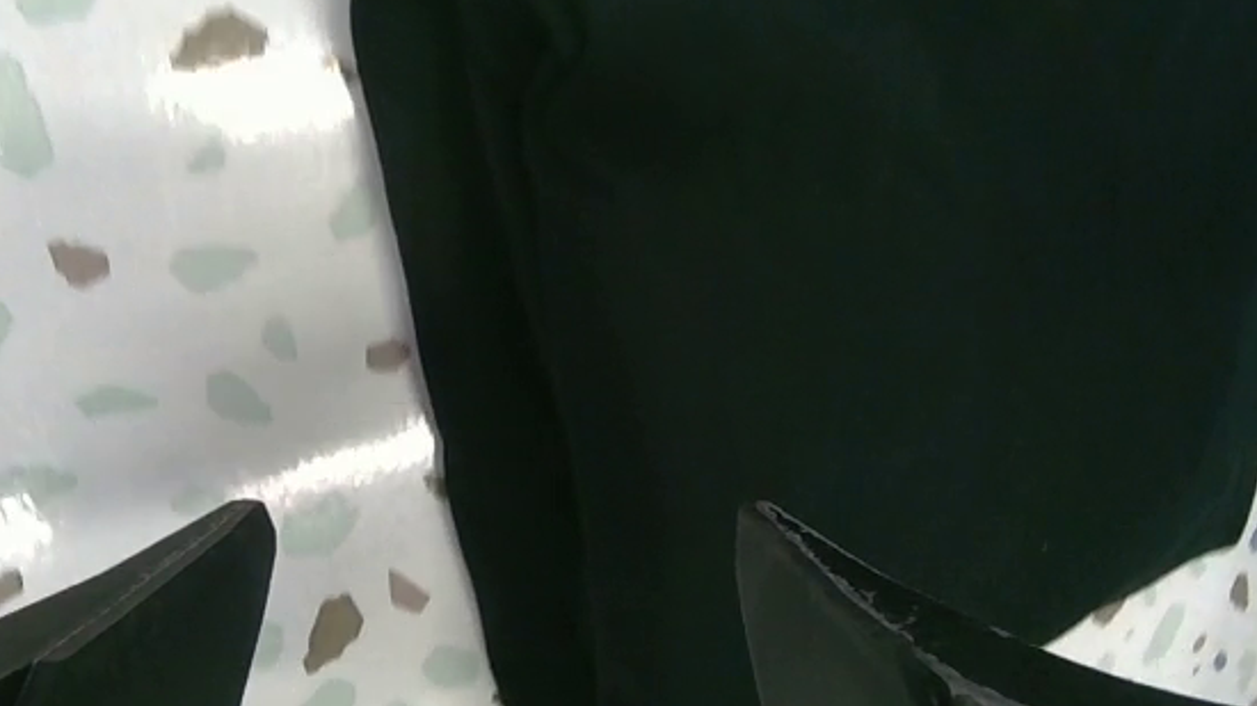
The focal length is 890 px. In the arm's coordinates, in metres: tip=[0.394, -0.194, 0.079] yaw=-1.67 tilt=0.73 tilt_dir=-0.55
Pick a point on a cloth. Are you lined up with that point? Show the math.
Cloth: at (821, 154)
Where the gripper would land if lowered straight down: (407, 425)
Error right in the picture ~ 0.095 m
Error up in the picture ~ 0.063 m
Picture right, in the arm's axes = (cos(yaw), sin(yaw)) = (cos(-1.67), sin(-1.67)) = (-0.099, -0.995)
Picture up, in the arm's axes = (-sin(yaw), cos(yaw)) = (0.995, -0.099)
Move = error right * picture right + error up * picture up = 0.095 * (-0.099, -0.995) + 0.063 * (0.995, -0.099) = (0.053, -0.101) m
New position = tip + move = (0.394, -0.194) + (0.053, -0.101) = (0.447, -0.295) m
Length of the move = sqrt(0.053**2 + (-0.101)**2) = 0.114 m
Lined up (within 0.02 m)? 0.114 >= 0.02, so no
